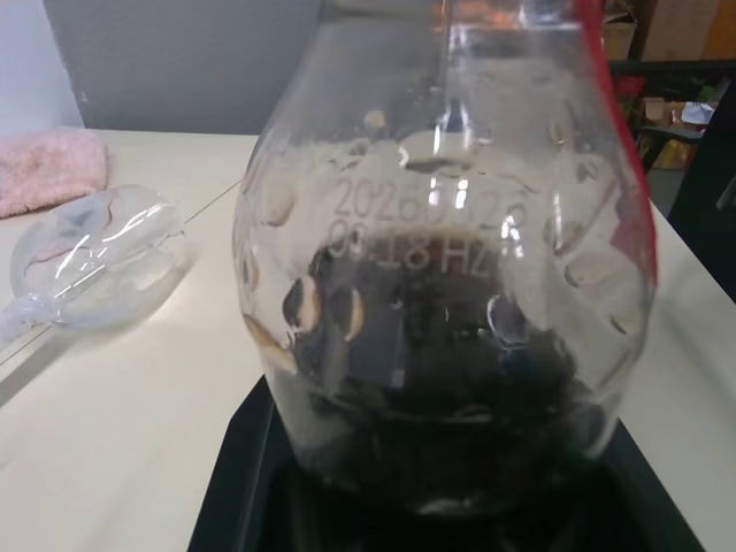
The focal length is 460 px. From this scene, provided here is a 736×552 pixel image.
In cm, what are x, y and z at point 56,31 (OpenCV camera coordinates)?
(-44.0, -36.0, 64.5)

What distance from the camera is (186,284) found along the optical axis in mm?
315

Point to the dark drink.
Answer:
(438, 385)

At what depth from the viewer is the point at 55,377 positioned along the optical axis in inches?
9.42

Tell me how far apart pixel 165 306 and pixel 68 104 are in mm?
595

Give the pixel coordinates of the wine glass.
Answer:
(97, 247)

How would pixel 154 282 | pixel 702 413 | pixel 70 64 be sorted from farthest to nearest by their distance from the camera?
pixel 70 64, pixel 154 282, pixel 702 413

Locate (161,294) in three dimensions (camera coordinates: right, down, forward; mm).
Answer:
(-135, 10, 304)

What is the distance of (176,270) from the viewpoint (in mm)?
330

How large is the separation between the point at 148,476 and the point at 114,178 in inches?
15.27

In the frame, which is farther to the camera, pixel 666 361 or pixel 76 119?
pixel 76 119

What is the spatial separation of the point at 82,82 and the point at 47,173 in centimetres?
28.9

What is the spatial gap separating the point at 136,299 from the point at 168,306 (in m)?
0.020

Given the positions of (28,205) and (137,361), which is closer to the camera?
(137,361)

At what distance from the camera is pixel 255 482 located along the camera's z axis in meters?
0.062

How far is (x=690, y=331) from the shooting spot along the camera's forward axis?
0.256 metres

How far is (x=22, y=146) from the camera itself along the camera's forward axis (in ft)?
1.748

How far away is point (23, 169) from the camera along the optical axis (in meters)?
0.486

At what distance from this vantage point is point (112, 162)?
53.0 cm
